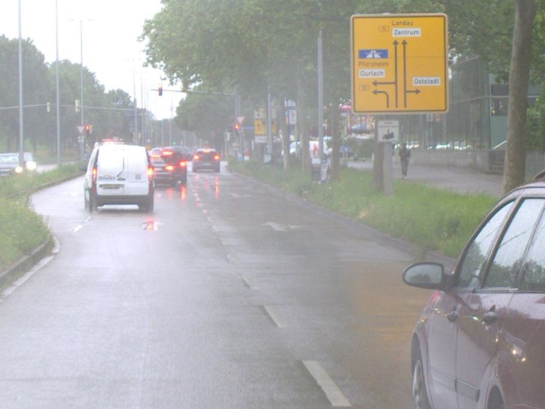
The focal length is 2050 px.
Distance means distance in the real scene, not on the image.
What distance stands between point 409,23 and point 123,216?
9253mm

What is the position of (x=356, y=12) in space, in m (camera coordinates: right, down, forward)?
(2.55, -5.79, 62.27)

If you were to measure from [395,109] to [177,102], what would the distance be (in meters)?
8.73

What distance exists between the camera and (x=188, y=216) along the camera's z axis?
5536cm

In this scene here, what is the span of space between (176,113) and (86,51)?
2.94 metres

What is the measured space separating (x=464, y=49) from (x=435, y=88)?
4.15 ft

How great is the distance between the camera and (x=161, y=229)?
55.3 meters

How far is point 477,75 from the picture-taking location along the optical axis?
5519 cm

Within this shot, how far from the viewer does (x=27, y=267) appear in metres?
24.8

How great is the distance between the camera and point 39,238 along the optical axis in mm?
29920

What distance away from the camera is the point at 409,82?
2174 inches

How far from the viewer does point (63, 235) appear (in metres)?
33.2

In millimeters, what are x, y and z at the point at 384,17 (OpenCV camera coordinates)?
(3008, -4981, 55121)

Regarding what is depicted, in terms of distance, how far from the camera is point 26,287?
2317 centimetres

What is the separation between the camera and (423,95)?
5520 centimetres

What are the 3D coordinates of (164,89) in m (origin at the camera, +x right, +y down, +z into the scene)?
(-2.94, -3.08, 55.25)

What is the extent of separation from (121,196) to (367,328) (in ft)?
24.6
